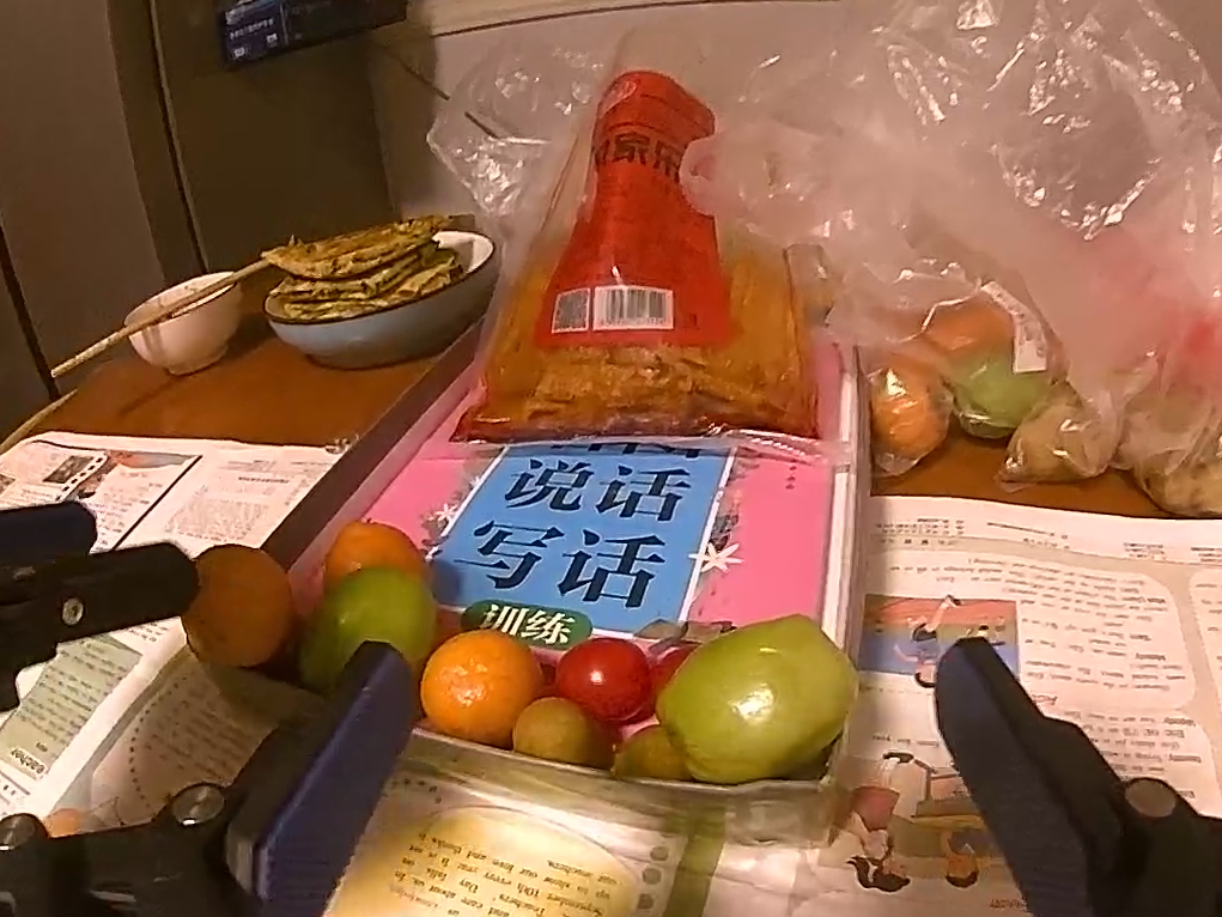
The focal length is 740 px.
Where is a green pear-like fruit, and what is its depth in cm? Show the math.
Position in the image: (763, 697)
Opposite edges: (678, 747), (842, 653)
Size in pixels = sqrt((842 - 678)^2 + (747 - 653)^2) = 189 px
True size ≈ 4.6 cm
Distance = focal length * true size / size in pixels = 740 * 4.6 / 189 = 18.0 cm
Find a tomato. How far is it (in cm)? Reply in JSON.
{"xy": [603, 675], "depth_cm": 21.1}
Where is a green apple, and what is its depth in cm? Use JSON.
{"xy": [371, 605], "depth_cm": 21.0}
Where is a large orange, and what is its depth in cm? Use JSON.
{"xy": [478, 681], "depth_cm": 20.5}
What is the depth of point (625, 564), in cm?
28.7
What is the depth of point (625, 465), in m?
0.346
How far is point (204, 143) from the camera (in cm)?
84.0
